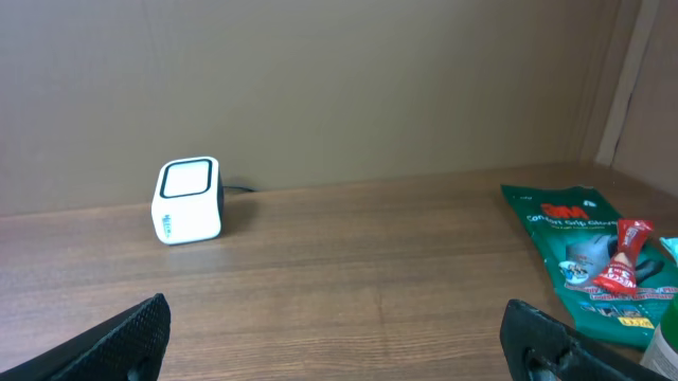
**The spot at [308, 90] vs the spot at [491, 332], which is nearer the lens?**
The spot at [491, 332], I think.

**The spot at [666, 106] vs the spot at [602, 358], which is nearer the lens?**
The spot at [602, 358], I think.

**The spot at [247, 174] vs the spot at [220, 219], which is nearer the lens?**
The spot at [220, 219], I think.

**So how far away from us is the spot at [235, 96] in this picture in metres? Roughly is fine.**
The camera is 0.57 meters from the spot at [235, 96].

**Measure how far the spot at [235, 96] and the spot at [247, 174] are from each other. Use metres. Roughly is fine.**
The distance is about 0.14 meters.

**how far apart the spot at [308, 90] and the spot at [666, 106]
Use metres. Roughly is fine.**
roughly 0.57 meters

